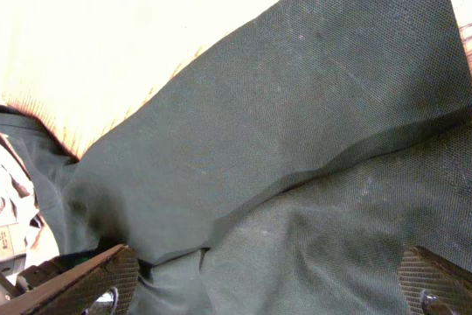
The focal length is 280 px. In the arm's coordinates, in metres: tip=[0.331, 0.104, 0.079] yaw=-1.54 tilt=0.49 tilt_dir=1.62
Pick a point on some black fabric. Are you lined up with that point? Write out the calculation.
Black fabric: at (299, 163)
Where the gripper would land: (340, 159)
Error right in the picture ~ -0.025 m
Error up in the picture ~ -0.008 m
Picture right, in the arm's axes = (cos(yaw), sin(yaw)) = (cos(-1.54), sin(-1.54)) = (0.031, -1.000)
Picture up, in the arm's axes = (-sin(yaw), cos(yaw)) = (1.000, 0.031)
Move = error right * picture right + error up * picture up = -0.025 * (0.031, -1.000) + (-0.008) * (1.000, 0.031) = (-0.009, 0.025) m
New position = tip + move = (0.331, 0.104) + (-0.009, 0.025) = (0.322, 0.129) m
Distance to move = sqrt((-0.009)**2 + 0.025**2) = 0.027 m
Lined up (within 0.02 m)? 0.027 >= 0.02, so no
